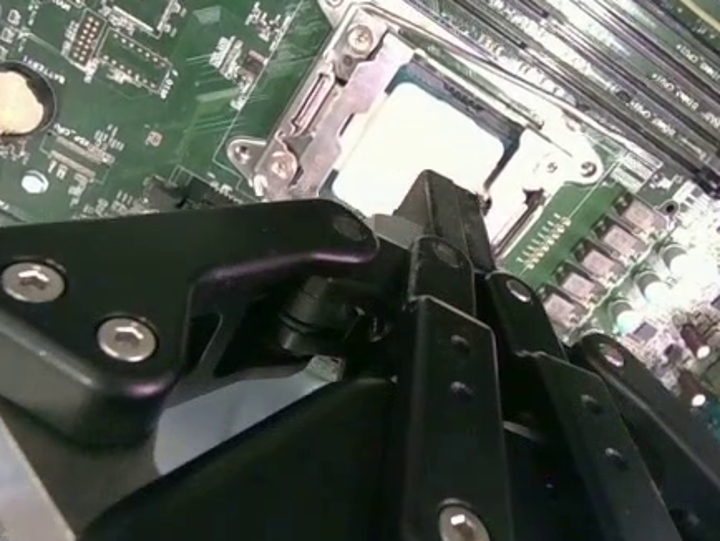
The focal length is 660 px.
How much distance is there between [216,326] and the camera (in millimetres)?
95

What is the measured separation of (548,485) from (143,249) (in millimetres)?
60

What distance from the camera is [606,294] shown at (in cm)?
22.9

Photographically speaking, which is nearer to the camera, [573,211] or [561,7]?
[561,7]

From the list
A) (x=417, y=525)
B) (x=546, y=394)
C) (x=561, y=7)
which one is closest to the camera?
(x=417, y=525)

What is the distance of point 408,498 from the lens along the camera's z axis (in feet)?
0.212

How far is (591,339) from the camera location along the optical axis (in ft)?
0.395

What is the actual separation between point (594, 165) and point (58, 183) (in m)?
0.175

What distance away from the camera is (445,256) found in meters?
0.122

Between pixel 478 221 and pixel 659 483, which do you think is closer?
pixel 659 483

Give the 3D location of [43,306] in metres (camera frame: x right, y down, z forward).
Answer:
(-0.033, 0.004, 0.071)

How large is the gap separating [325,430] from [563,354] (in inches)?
2.01

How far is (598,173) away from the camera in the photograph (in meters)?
0.206

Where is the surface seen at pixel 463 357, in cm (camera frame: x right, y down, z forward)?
(1.4, 1.2, 9.0)

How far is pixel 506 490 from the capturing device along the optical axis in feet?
0.233

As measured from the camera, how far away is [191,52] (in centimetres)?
19.6

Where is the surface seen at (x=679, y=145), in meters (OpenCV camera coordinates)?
(0.100, -0.039, 0.199)

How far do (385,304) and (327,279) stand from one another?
12mm

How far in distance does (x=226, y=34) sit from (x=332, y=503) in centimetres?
16.0

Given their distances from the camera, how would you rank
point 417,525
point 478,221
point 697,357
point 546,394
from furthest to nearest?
1. point 697,357
2. point 478,221
3. point 546,394
4. point 417,525

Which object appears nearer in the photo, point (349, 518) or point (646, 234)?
point (349, 518)

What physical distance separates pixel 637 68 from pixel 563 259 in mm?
67

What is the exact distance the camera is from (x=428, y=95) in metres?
0.189
